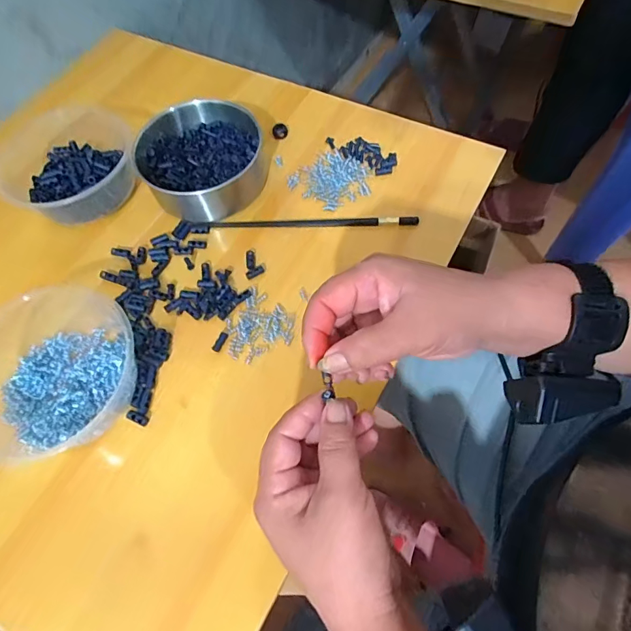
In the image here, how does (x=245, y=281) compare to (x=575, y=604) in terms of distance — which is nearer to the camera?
(x=575, y=604)

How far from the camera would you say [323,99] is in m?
0.52

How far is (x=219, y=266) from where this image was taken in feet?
1.37

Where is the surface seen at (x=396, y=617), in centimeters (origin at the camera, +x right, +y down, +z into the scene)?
(3.9, 14.7, 20.6)

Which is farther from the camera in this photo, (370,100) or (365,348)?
(370,100)

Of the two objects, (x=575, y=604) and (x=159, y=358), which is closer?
(x=575, y=604)

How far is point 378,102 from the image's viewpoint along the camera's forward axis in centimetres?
105.2

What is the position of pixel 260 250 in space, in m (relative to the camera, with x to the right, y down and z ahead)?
(-0.055, -0.065, 0.425)

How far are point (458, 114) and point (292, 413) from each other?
3.400 ft

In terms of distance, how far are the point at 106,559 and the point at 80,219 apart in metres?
0.33

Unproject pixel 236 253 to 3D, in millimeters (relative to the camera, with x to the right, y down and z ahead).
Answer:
(-79, -62, 424)

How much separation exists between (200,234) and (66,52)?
0.35 metres

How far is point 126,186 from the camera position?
45.9 cm

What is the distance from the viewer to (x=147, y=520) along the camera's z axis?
32.4 cm

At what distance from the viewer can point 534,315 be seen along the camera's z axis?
0.25m

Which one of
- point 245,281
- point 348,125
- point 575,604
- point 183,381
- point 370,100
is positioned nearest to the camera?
point 575,604

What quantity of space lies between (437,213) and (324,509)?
0.32 metres

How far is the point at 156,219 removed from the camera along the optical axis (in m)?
0.44

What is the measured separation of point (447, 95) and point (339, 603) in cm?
109.9

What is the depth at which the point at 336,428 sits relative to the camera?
0.790ft

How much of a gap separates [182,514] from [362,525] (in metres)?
0.18

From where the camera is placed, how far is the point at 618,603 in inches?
8.04

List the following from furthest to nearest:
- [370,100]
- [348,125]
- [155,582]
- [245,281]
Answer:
1. [370,100]
2. [348,125]
3. [245,281]
4. [155,582]
